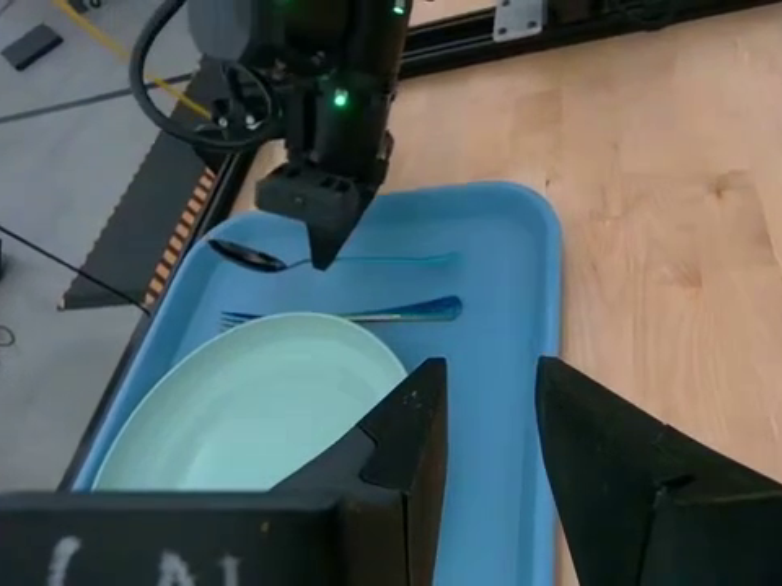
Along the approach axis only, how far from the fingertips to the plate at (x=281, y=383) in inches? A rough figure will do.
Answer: about 10 in
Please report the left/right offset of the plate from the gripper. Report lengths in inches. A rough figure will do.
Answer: 5 in to the left
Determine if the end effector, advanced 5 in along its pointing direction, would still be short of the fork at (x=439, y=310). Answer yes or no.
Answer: yes
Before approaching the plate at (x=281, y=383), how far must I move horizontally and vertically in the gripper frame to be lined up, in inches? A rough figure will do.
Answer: 5 in to the left / 6 in down
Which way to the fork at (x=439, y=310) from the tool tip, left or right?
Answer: left
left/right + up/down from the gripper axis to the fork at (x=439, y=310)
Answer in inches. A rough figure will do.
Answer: 1 in to the left / 4 in down
